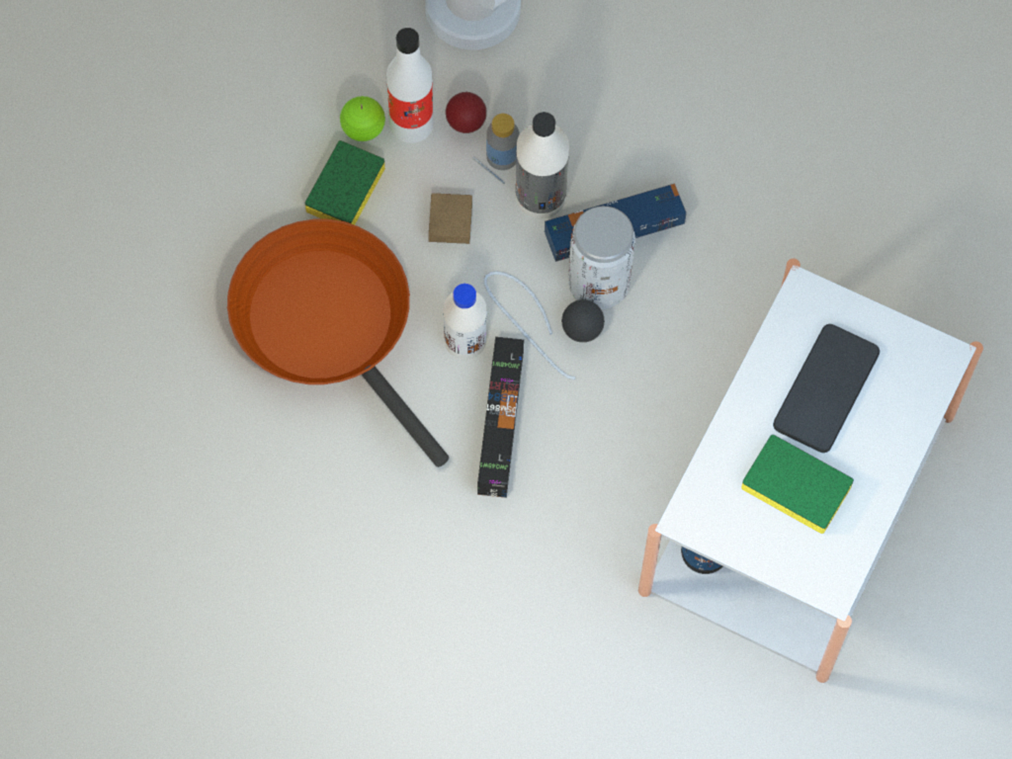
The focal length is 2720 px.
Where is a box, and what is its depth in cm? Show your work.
Location: (500, 417)
Endpoints: (491, 495), (509, 338)
Size in the image = sqrt((509 - 491)^2 + (495 - 338)^2) = 158 px
Actual size: about 21.3 cm
Distance = focal length * actual size / size in the image = 2720 * 21.3 / 158 = 366.7 cm
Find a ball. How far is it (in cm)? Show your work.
Location: (465, 112)
Endpoints: (446, 112), (486, 112)
Size in the image = 486 - 446 = 40 px
Actual size: about 5.5 cm
Distance = focal length * actual size / size in the image = 2720 * 5.5 / 40 = 374.0 cm
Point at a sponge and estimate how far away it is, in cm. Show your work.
Location: (797, 483)
Endpoints: (755, 460), (839, 507)
Size in the image = sqrt((839 - 755)^2 + (507 - 460)^2) = 96 px
Actual size: about 11.5 cm
Distance = focal length * actual size / size in the image = 2720 * 11.5 / 96 = 325.8 cm
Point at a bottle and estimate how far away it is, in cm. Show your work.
Location: (409, 90)
Endpoints: (388, 86), (431, 84)
Size in the image = sqrt((431 - 388)^2 + (86 - 84)^2) = 43 px
Actual size: about 5.7 cm
Distance = focal length * actual size / size in the image = 2720 * 5.7 / 43 = 360.6 cm
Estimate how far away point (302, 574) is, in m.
3.458
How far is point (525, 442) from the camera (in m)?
3.532
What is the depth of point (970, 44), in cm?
377.3
